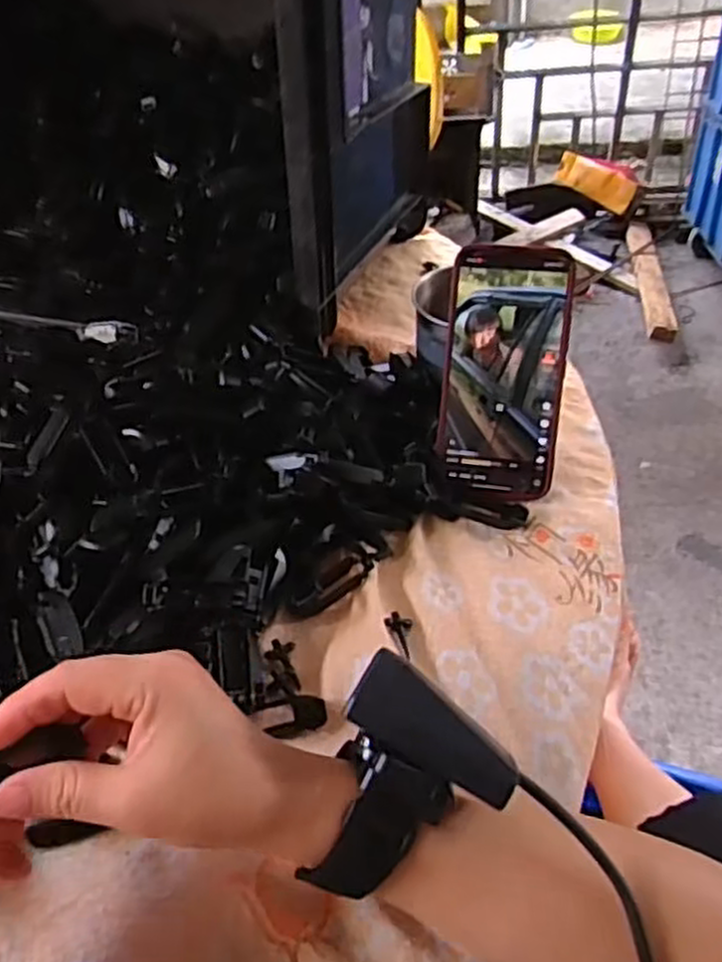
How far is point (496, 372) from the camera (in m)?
0.503
